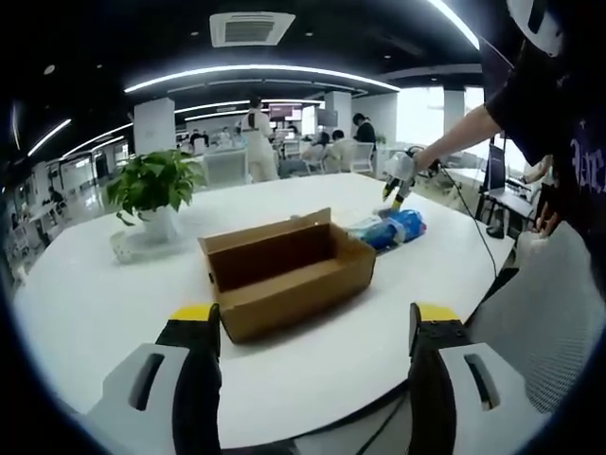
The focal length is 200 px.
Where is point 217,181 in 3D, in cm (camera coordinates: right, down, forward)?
(-95.8, -38.8, 184.0)

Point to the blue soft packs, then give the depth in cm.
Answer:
[393,230], 53.0 cm

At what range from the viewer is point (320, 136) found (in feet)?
10.576

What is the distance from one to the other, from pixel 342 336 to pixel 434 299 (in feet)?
0.698

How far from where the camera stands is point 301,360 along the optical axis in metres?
0.246

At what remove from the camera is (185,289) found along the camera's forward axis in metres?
0.363

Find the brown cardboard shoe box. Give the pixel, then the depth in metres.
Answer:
(283, 270), 0.440 metres

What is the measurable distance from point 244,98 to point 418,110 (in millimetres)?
5413

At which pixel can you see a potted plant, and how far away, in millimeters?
(157,184), 442 millimeters

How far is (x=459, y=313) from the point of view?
28.9 centimetres

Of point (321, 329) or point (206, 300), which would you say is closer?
point (321, 329)

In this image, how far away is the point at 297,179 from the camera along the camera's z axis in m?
1.230

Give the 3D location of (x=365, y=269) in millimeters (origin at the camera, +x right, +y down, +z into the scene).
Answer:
(98, 92, 359)

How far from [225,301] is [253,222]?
37.2cm

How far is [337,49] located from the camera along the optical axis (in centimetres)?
323.6

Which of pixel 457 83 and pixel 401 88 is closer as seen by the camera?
pixel 457 83

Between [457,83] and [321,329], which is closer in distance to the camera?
[321,329]

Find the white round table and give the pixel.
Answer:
(96, 303)

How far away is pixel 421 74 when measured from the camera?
11.675 ft

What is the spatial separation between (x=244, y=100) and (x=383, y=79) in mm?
4401

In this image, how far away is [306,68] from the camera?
376.5cm
